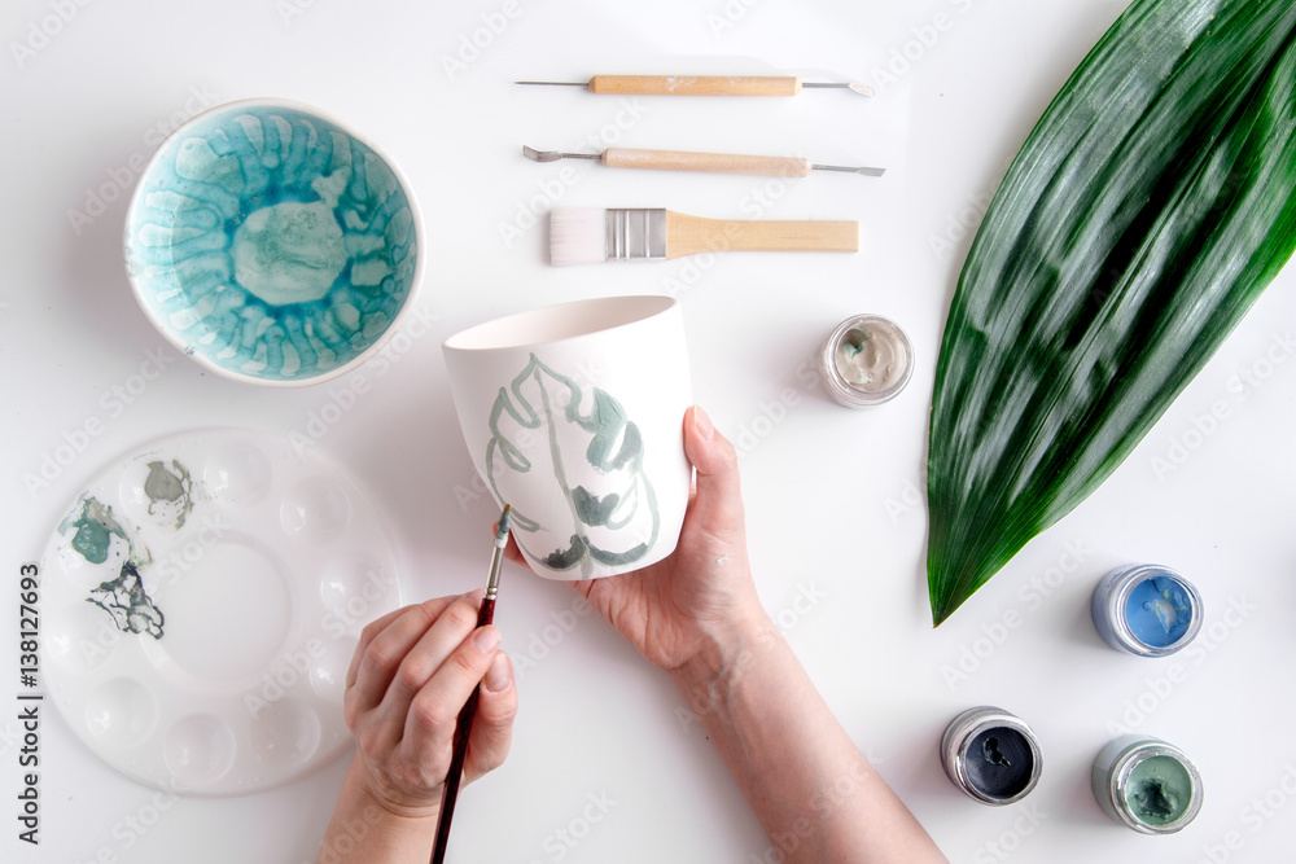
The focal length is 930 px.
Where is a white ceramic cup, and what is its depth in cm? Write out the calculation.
Location: (579, 429)
Edge pixels: (551, 307), (613, 574)
Size in pixels = √((613 − 551)² + (574 − 307)²) = 274 px
Physical size ≈ 10.0 cm
Depth = focal length × physical size ÷ size in pixels = 930 × 10.0 ÷ 274 = 33.9 cm
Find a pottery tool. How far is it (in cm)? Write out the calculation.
Location: (696, 161)
Edge pixels: (522, 153), (883, 169)
Size in pixels = √((883 − 522)² + (169 − 153)²) = 361 px
Physical size ≈ 17.2 cm
Depth = focal length × physical size ÷ size in pixels = 930 × 17.2 ÷ 361 = 44.3 cm
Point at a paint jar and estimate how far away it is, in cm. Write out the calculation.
Location: (1146, 610)
Edge pixels: (1094, 601), (1200, 618)
Size in pixels = √((1200 − 1094)² + (618 − 601)²) = 107 px
Physical size ≈ 5.1 cm
Depth = focal length × physical size ÷ size in pixels = 930 × 5.1 ÷ 107 = 44.3 cm
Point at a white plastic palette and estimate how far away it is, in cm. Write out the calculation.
Location: (213, 609)
Edge pixels: (138, 777), (285, 441)
Size in pixels = √((285 − 138)² + (777 − 441)²) = 367 px
Physical size ≈ 17.4 cm
Depth = focal length × physical size ÷ size in pixels = 930 × 17.4 ÷ 367 = 44.1 cm
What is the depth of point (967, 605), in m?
0.462
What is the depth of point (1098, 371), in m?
0.434
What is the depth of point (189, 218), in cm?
42.6
